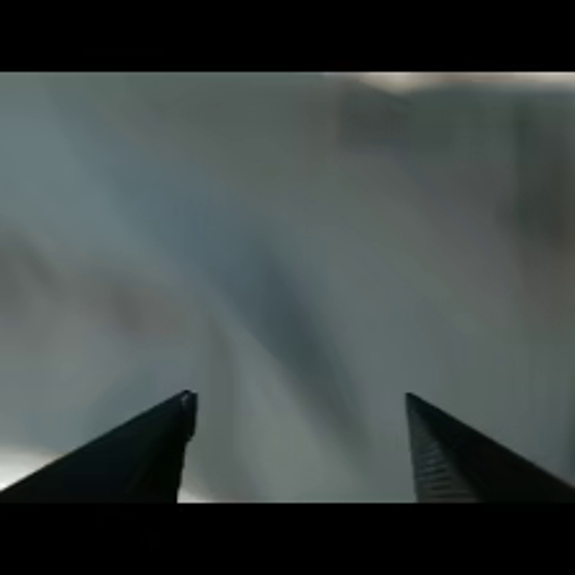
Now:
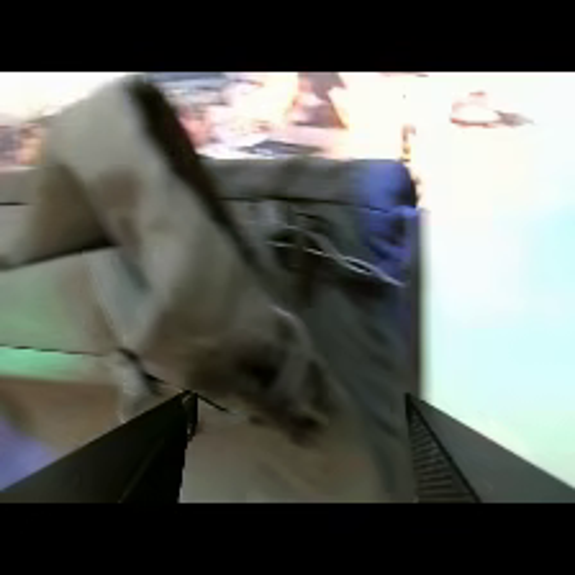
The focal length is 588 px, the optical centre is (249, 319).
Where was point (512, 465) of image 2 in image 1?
on the gripper
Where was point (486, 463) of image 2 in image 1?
on the gripper
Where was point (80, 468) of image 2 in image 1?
on the gripper
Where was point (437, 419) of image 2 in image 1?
on the gripper
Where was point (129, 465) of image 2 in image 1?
on the gripper
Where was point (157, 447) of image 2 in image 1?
on the gripper
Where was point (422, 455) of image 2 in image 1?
on the gripper
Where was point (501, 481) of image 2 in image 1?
on the gripper
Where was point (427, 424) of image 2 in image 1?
on the gripper
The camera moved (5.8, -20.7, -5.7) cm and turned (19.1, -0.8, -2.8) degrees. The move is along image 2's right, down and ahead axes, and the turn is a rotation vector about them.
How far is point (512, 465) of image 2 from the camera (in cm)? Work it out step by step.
In image 1: it moves with the camera, so can't triangulate
Estimated depth: about 11.7 cm
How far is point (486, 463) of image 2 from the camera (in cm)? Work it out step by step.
In image 1: it moves with the camera, so can't triangulate
Estimated depth: about 11.9 cm
